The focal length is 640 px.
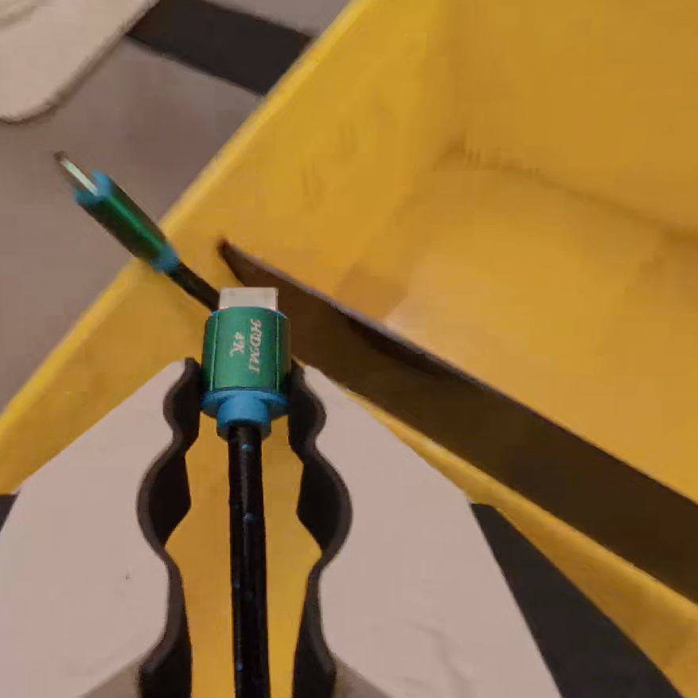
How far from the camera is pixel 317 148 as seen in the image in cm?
24.6

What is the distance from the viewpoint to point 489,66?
0.29m

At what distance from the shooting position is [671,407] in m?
0.26

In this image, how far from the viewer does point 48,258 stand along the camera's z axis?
1.099 ft

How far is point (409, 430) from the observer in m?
0.27

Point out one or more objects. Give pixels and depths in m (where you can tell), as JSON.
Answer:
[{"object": "black divider", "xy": [511, 450], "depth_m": 0.218}, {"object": "black braided cable", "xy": [255, 607]}, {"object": "open yellow bin", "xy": [304, 136], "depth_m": 0.237}]

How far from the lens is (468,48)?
28.9cm

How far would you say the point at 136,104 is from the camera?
377 mm

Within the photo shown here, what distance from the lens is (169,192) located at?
345mm

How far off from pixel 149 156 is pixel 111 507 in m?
0.31

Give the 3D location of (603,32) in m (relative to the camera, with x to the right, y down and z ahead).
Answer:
(0.082, -0.105, 0.257)

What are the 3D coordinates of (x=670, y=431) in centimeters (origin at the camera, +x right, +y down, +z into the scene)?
(11.5, 3.4, 25.9)
